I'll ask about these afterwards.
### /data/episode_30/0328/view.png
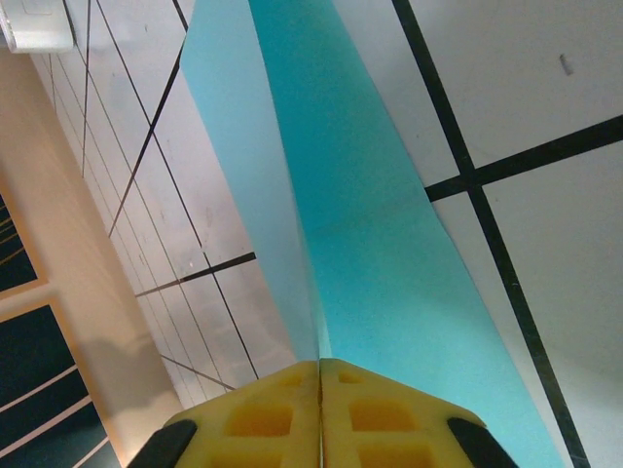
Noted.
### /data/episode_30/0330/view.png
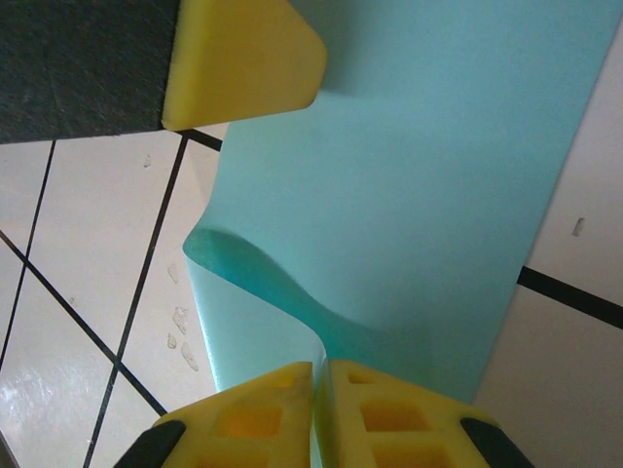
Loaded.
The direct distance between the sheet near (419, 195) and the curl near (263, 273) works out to 5.3 cm.
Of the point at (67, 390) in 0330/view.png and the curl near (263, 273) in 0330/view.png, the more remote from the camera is the point at (67, 390) in 0330/view.png.
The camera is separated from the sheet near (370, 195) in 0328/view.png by 11.3 cm.
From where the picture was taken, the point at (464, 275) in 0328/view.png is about 9.7 cm away.
